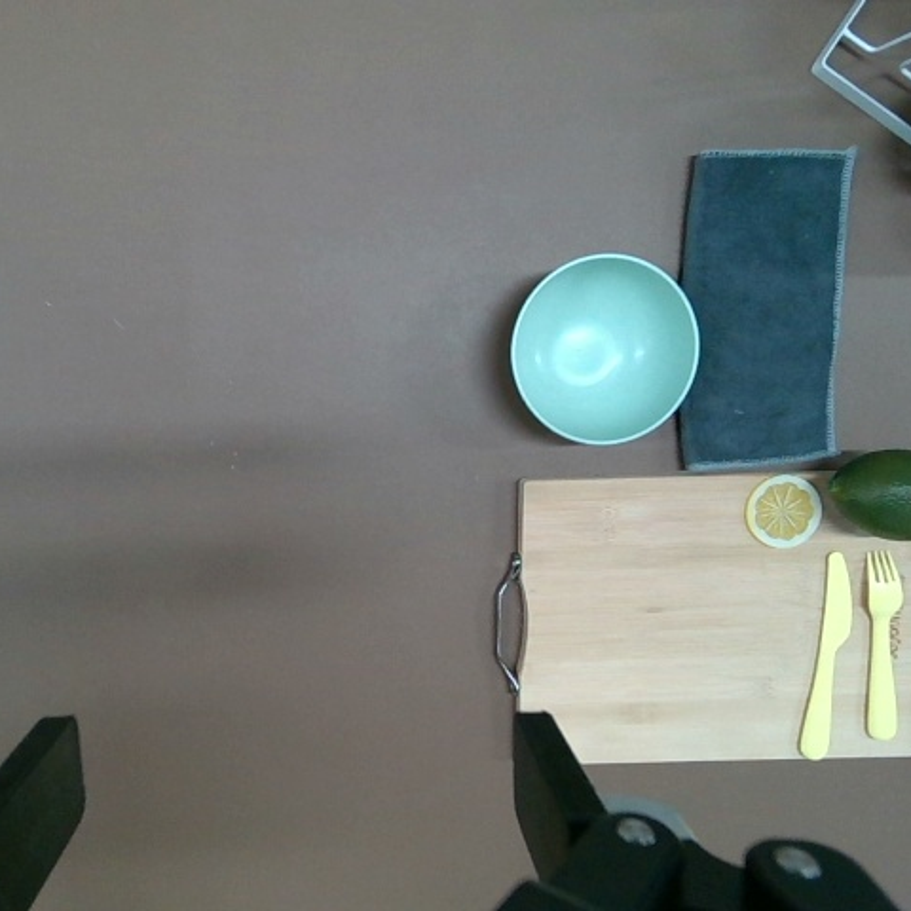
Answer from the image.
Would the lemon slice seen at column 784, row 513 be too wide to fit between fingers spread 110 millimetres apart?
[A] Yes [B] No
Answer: B
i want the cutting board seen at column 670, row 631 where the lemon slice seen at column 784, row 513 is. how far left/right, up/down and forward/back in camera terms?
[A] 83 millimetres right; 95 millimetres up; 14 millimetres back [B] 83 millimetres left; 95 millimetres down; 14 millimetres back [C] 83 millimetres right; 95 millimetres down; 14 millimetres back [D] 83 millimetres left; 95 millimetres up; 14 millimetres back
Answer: A
